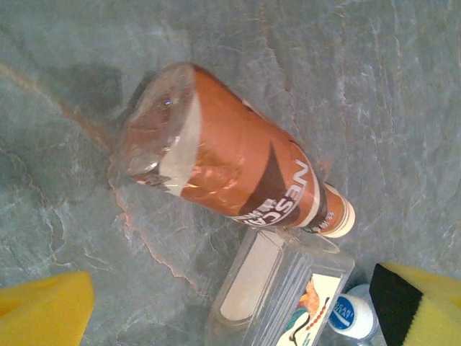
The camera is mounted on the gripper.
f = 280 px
Q1. Suppose the bottle seen at (196, 142) stays put and the white cap seen at (351, 320) is blown away from it. Would the white cap seen at (351, 320) drift to the right in the photo?
A: no
B: yes
A1. B

Q2. Which wording, closer to or farther from, turns 'the bottle seen at (196, 142) is ___ the lens than the white cap seen at (351, 320)' into a correct statement?
A: closer to
B: farther from
A2. A

Q3. The arm must reach the white cap seen at (351, 320), starting from the bottle seen at (196, 142); which direction across the image is that, left or right?
A: right
B: left
A3. A

